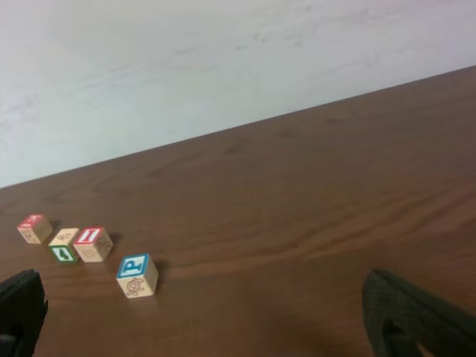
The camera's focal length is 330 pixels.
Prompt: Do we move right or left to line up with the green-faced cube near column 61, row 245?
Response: That's left.

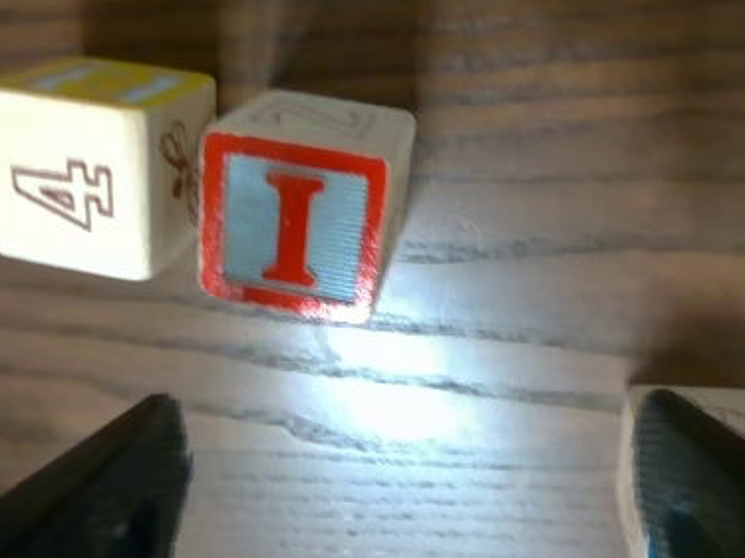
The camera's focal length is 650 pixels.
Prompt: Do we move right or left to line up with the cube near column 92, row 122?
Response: That's left.

